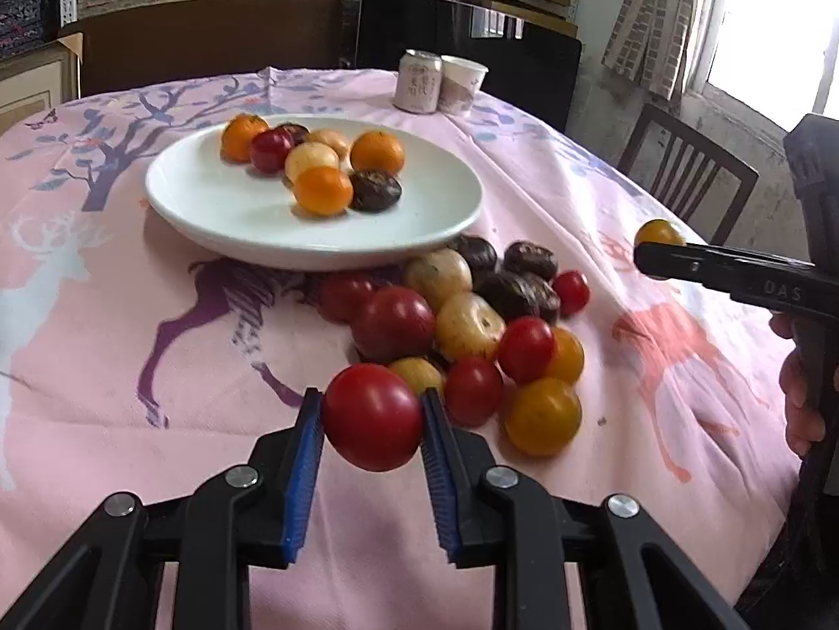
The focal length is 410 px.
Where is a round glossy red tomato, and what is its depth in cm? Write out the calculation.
Position in the image: (527, 344)
Opposite edges: (510, 378), (542, 319)
Apparent size = √((542 − 510)² + (378 − 319)²) = 67 px
Actual size ≈ 3.1 cm
Distance = focal length × actual size / apparent size = 410 × 3.1 / 67 = 19.0 cm
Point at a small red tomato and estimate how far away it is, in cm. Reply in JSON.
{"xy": [370, 413], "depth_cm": 10.3}
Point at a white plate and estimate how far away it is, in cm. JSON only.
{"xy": [242, 213], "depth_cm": 27.3}
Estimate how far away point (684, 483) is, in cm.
15.7
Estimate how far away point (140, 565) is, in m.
0.053
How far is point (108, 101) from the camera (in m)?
0.474
